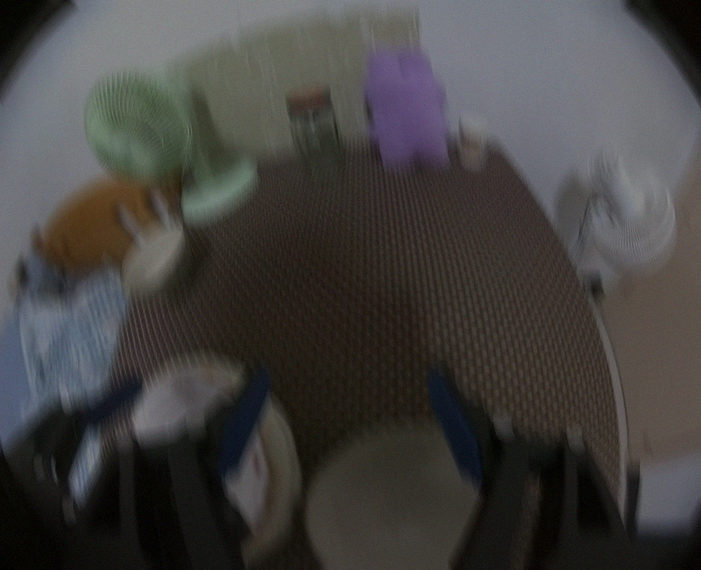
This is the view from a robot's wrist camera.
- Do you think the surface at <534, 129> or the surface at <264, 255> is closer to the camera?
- the surface at <264, 255>
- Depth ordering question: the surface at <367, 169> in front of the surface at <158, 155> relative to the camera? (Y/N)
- N
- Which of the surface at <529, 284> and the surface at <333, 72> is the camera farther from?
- the surface at <333, 72>
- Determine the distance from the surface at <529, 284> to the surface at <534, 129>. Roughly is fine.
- approximately 0.42 m
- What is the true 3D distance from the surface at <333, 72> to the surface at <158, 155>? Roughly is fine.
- approximately 0.32 m
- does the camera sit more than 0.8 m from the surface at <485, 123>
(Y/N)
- N
